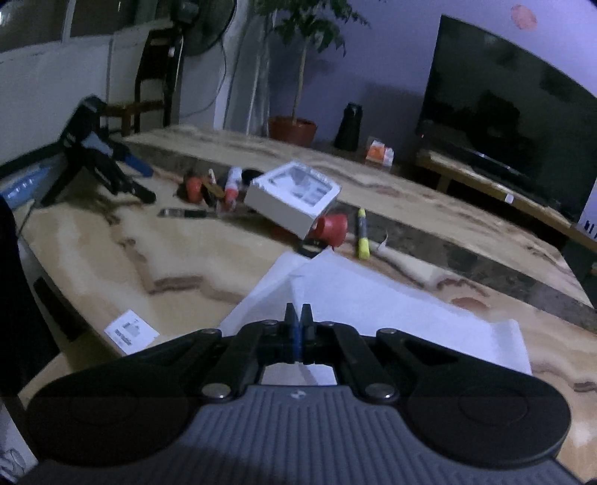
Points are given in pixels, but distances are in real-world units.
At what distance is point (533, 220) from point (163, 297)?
1.54m

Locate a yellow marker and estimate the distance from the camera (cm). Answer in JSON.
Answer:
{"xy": [362, 234], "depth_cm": 36.7}

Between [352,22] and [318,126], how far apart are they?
70.3cm

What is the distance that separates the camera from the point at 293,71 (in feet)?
4.83

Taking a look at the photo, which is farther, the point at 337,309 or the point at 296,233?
the point at 296,233

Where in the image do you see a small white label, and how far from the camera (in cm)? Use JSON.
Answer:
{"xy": [130, 332], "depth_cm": 19.2}

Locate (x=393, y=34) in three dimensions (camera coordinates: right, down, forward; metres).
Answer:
(0.530, -1.176, 1.172)

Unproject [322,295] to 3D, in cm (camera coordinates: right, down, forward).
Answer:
(2.3, 5.1, 27.4)

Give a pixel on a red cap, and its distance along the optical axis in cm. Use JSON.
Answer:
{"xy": [332, 227], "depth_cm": 32.7}

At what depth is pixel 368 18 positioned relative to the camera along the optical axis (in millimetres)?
1172

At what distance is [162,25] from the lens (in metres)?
1.35

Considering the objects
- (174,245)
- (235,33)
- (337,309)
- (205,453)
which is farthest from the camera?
(235,33)

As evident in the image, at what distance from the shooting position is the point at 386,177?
2.164 ft

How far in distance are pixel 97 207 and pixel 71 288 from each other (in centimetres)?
17.4

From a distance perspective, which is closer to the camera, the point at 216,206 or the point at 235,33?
the point at 216,206

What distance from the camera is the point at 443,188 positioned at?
42.53 inches

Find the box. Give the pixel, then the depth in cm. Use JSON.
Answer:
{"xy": [294, 197], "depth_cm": 32.8}

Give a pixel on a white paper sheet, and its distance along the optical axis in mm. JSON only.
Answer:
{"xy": [373, 298], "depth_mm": 281}

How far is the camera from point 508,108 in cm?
90.1

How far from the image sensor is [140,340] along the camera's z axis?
18.9cm

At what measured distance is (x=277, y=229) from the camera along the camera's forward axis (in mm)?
363

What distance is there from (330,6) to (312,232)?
1.34 meters
